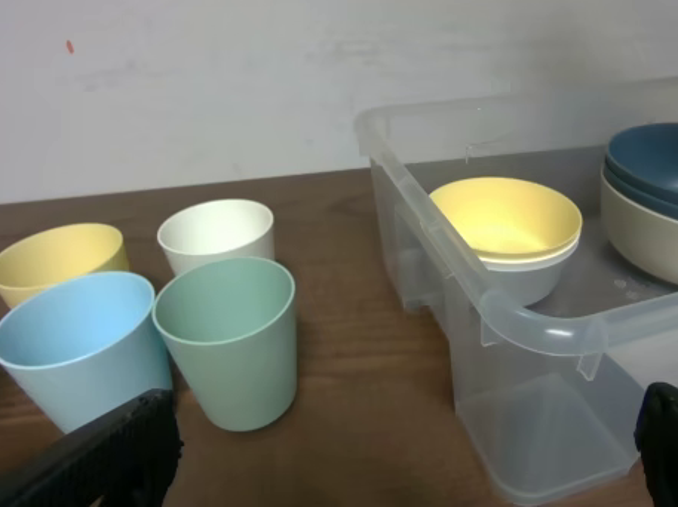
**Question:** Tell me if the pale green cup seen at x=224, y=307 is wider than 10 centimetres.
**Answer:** No.

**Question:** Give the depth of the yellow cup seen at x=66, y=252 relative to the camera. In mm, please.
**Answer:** 336 millimetres or so.

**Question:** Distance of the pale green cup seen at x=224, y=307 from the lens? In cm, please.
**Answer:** The camera is 30.8 centimetres from the pale green cup seen at x=224, y=307.

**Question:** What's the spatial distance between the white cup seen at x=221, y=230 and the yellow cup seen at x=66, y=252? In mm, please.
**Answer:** I get 105 millimetres.

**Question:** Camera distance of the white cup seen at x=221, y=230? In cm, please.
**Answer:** Maybe 36.6 centimetres.

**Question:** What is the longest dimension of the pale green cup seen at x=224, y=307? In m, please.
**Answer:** Roughly 0.100 metres.

